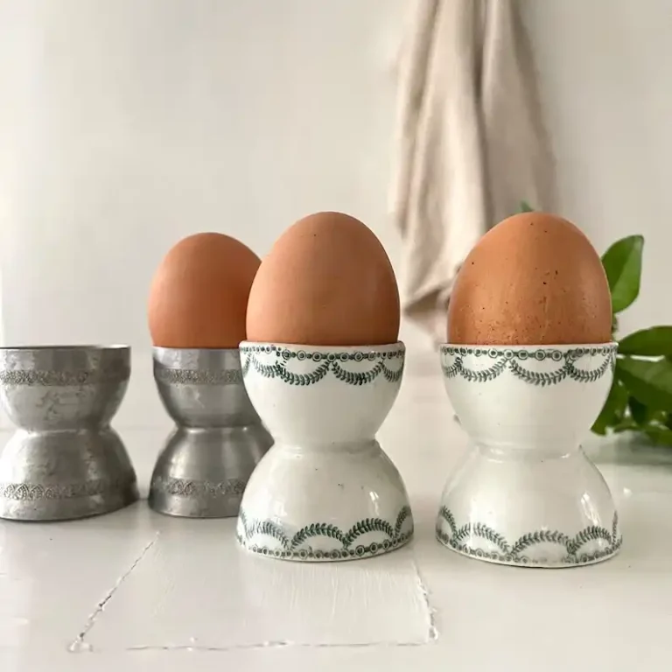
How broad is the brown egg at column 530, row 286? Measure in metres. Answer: ~0.044 m
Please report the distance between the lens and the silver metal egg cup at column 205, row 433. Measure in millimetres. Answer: ~363 mm
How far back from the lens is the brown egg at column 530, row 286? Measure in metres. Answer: ~0.307 m
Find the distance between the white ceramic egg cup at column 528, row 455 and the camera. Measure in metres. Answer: ~0.315 m
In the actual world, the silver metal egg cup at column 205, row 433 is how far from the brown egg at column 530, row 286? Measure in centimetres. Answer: ~12.2 cm
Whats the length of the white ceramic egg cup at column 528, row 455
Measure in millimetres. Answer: ~62 mm
